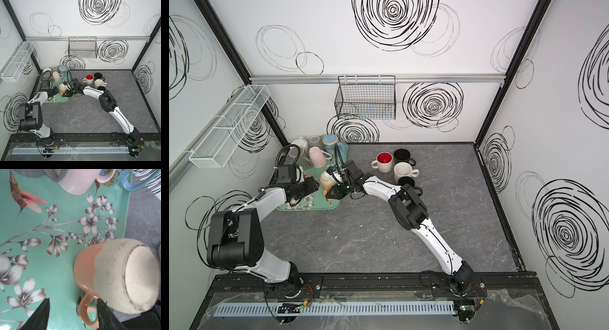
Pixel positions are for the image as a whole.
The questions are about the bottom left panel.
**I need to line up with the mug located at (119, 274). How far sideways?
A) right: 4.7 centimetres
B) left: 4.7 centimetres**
A)

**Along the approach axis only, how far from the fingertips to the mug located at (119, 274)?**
0.8 centimetres.

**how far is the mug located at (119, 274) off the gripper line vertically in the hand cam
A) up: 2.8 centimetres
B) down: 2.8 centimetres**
A)

